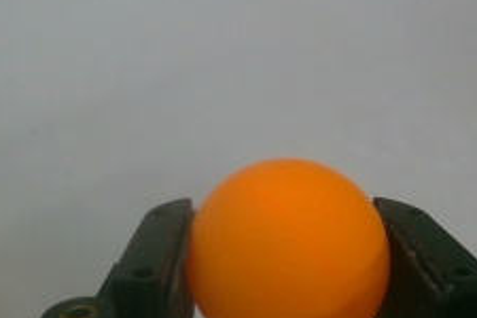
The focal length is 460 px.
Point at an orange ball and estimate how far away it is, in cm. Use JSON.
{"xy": [289, 255], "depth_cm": 6.9}
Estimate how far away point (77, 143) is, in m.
0.215
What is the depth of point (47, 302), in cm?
17.6
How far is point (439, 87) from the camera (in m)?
0.300
